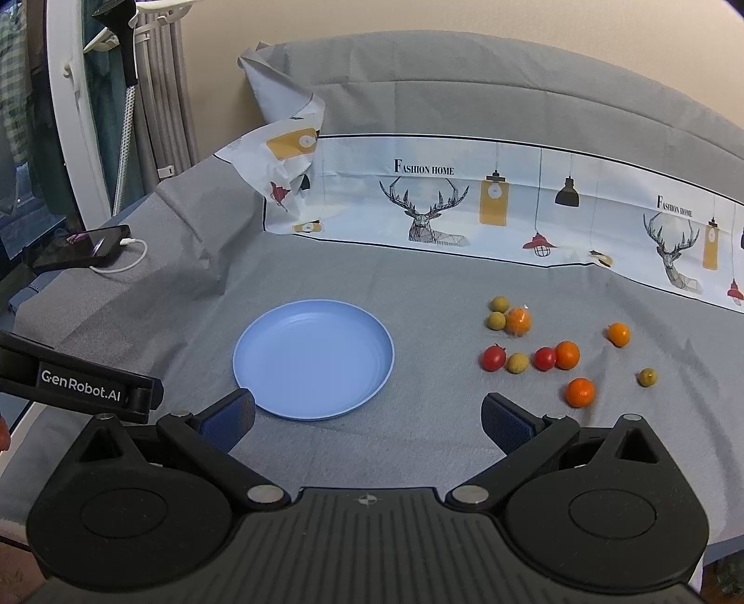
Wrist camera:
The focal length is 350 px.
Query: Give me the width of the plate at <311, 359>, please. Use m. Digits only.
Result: 0.196
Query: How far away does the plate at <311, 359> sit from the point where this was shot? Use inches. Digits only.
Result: 16.8
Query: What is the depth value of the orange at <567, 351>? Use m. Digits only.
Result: 0.404
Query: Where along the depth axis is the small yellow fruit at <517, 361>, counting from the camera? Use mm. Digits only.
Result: 407
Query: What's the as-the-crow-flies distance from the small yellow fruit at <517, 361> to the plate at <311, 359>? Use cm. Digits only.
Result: 26.0
